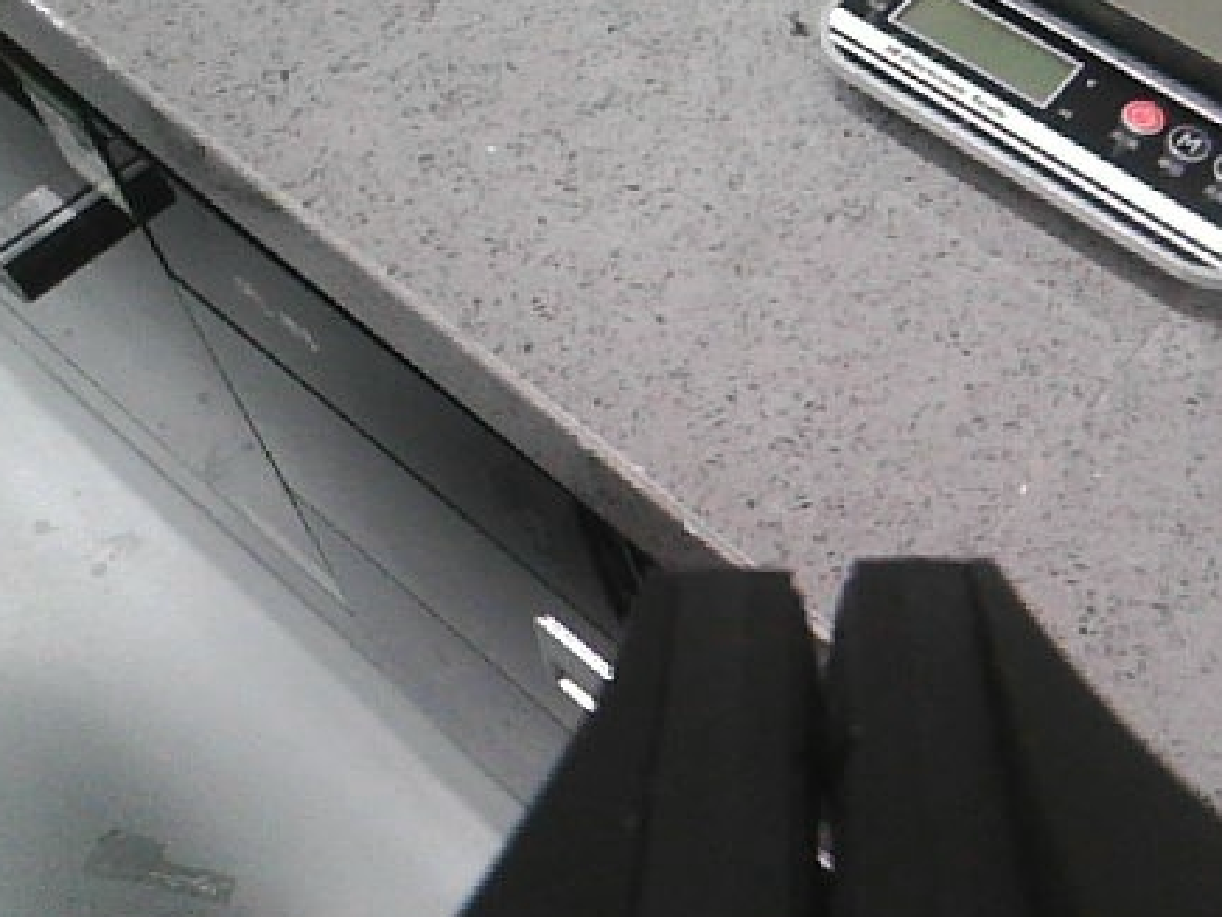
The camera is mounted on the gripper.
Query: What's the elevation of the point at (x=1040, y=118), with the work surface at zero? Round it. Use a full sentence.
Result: Relative to the work surface, the height of the point at (x=1040, y=118) is 0.02 m.
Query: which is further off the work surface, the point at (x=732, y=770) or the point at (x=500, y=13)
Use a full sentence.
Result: The one that's higher is the point at (x=732, y=770).
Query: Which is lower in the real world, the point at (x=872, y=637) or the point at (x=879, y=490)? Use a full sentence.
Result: The one that's lower is the point at (x=879, y=490).
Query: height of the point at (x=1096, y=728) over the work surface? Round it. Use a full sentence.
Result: The point at (x=1096, y=728) is 0.22 m above the work surface.
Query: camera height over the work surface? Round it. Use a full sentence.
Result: The lens's height over the work surface is 0.30 m.
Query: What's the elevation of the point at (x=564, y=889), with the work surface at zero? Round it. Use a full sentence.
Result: The point at (x=564, y=889) is 0.22 m above the work surface.
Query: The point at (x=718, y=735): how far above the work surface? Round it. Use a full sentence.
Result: Measured up from the work surface, the point at (x=718, y=735) is at 0.22 m.
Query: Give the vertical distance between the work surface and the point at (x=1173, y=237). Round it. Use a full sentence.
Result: Measured up from the work surface, the point at (x=1173, y=237) is at 0.02 m.
